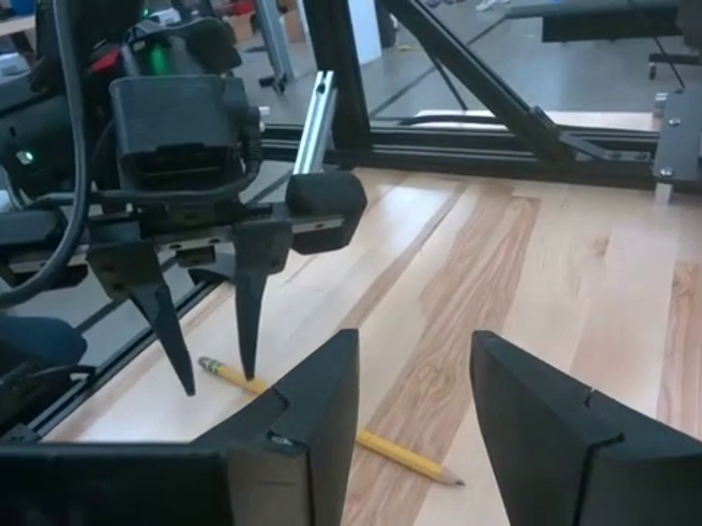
What distance along the pointing axis separates the jaws from the yellow pencil near <375, 443>?
A: 57 mm
B: 102 mm
C: 180 mm
B
Calculate the tool-frame translation, excluding approach, that aligns the gripper with the yellow pencil near <375, 443>.
A: left: 9 mm / up: 116 mm
B: left: 9 mm / down: 116 mm
B
